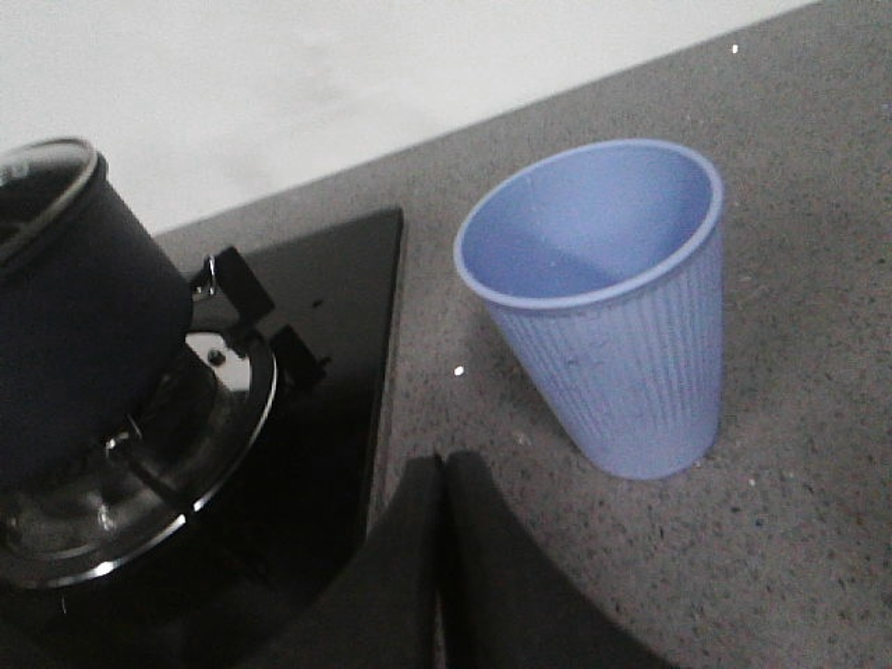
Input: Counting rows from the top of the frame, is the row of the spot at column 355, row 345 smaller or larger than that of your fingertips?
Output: The row number is smaller for the spot at column 355, row 345.
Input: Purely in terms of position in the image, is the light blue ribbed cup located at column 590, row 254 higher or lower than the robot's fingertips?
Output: In the image, the light blue ribbed cup located at column 590, row 254 appears higher than the robot's fingertips.
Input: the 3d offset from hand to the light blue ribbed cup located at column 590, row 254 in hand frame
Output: Expressed in the hand's own frame, the displacement to the light blue ribbed cup is 53 mm right, 4 mm up and 149 mm forward.
